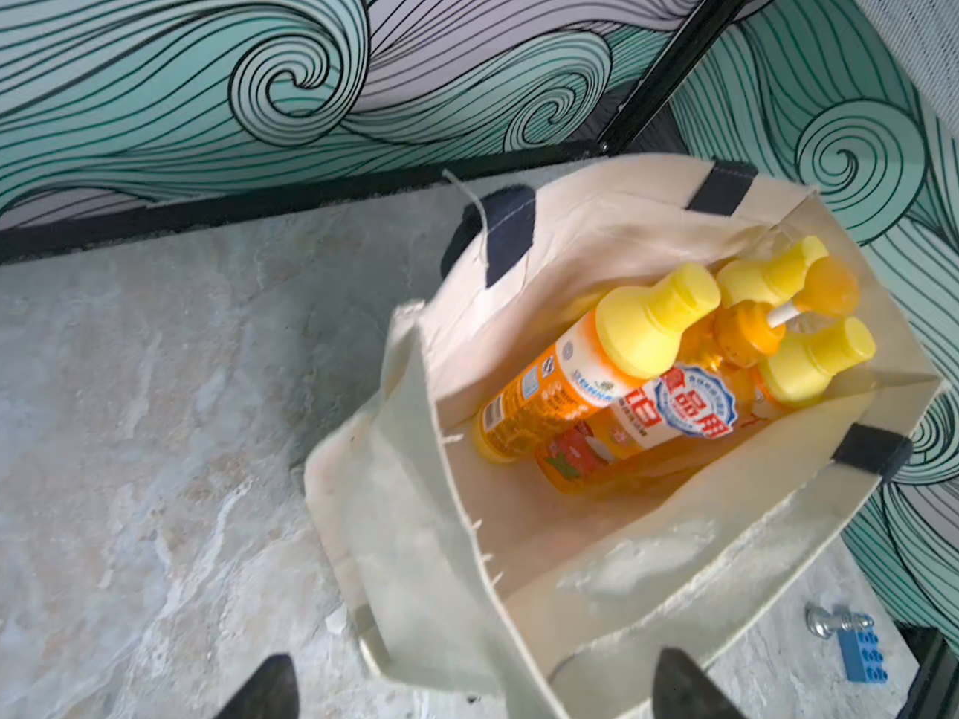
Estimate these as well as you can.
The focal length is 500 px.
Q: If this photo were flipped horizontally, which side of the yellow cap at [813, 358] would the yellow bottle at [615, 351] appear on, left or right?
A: right
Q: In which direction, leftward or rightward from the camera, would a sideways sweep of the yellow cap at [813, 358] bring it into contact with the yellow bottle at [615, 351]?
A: leftward
